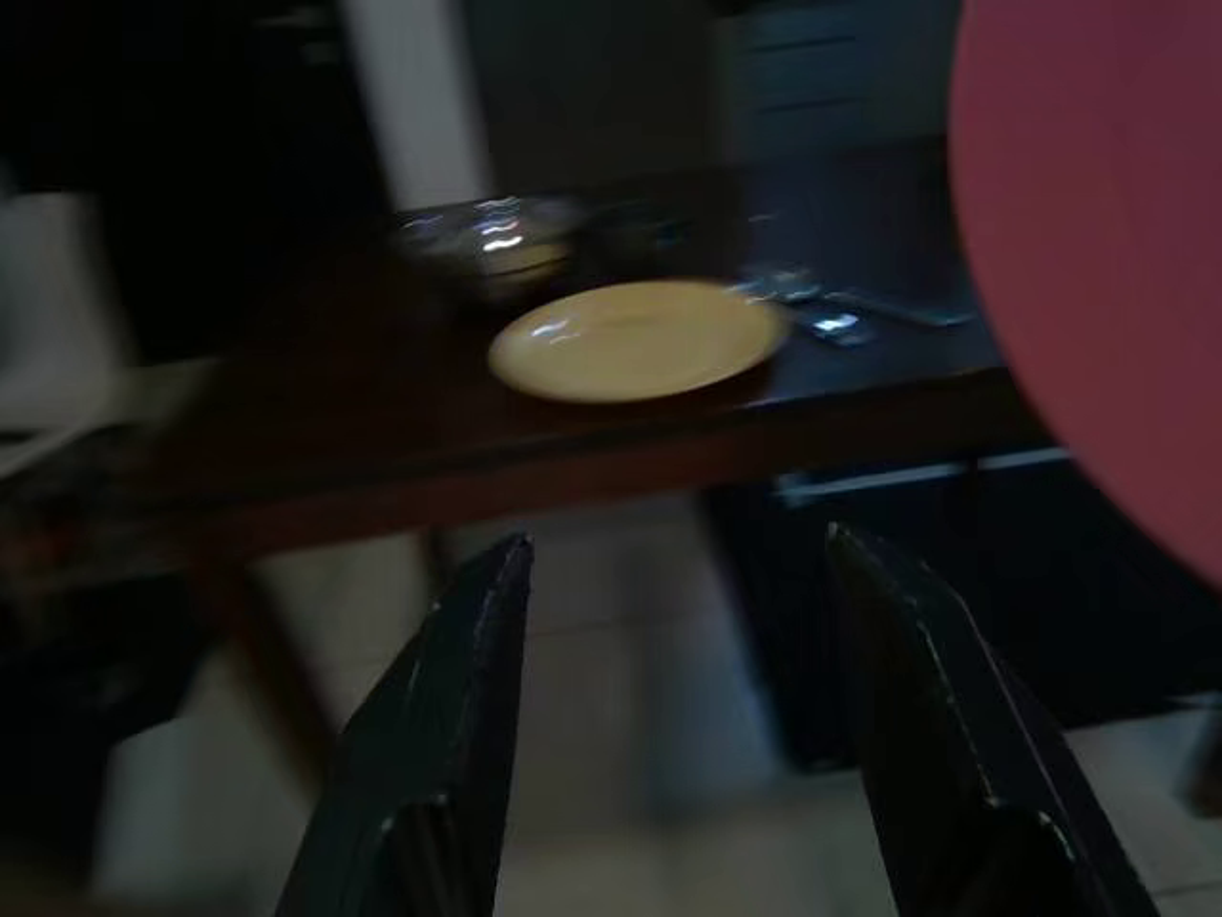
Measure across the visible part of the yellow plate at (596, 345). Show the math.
True size ≈ 21.3 cm
Edges: (489, 359), (782, 323)
Size in the image = √((782 - 489)² + (359 - 323)²) = 295 px
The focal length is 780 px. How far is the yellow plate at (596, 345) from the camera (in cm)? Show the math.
Distance = focal length × true size / size in the image = 780 × 21.3 / 295 = 56.3 cm
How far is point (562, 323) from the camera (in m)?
0.61
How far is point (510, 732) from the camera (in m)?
0.09
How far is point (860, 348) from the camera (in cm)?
53.8
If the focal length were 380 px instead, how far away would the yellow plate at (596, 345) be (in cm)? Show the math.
Distance = focal length × true size / size in the image = 380 × 21.3 / 295 = 27.4 cm
